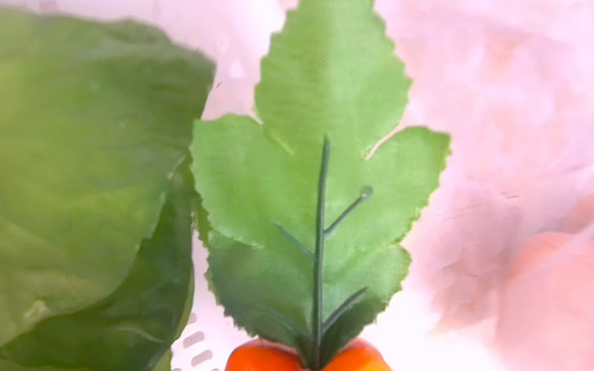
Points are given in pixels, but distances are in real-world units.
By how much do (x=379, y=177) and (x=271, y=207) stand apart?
23 millimetres

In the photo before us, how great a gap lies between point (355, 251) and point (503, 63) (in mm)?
309

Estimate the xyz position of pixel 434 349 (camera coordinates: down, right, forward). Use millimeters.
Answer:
(100, 90, 236)

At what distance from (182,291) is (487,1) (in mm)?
343

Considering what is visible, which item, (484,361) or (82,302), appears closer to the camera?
(82,302)

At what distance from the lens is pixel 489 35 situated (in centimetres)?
32.1

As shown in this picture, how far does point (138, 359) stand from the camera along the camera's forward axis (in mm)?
102

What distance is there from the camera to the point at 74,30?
106 mm

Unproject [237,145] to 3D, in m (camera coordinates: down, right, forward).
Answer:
(-0.007, -0.012, 0.079)

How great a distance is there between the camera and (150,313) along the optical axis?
98 mm

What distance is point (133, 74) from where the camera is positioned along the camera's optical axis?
101 millimetres

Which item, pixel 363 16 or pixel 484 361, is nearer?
pixel 363 16

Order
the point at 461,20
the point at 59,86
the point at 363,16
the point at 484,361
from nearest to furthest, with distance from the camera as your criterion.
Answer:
the point at 363,16 → the point at 59,86 → the point at 484,361 → the point at 461,20

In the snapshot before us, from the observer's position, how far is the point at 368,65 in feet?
0.248

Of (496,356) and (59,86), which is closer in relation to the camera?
(59,86)

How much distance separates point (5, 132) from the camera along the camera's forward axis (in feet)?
0.288

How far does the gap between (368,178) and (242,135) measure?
2.7 cm

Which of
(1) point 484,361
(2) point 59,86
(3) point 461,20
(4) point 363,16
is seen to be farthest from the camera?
(3) point 461,20

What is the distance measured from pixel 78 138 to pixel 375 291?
0.076m

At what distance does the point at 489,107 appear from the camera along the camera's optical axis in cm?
30.4

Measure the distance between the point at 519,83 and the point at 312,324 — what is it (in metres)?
0.324

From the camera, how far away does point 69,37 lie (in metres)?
0.104

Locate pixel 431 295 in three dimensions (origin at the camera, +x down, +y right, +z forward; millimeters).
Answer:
(69, 90, 244)
